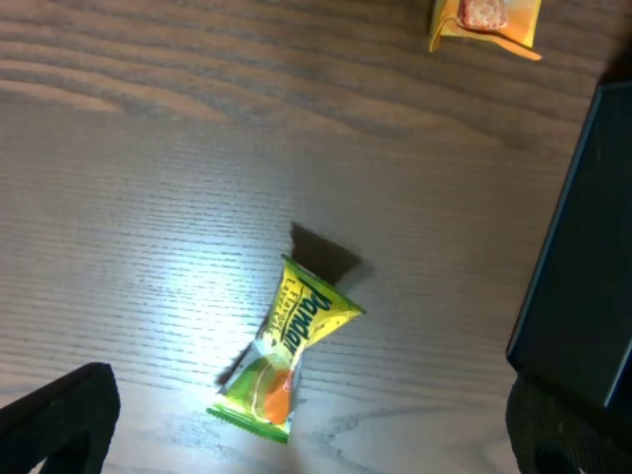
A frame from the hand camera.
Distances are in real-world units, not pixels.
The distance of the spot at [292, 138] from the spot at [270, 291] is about 0.10 m.
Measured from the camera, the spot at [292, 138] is 0.25 m away.
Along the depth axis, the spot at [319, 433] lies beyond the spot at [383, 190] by 0.05 m.
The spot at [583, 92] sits 0.25 m from the camera.
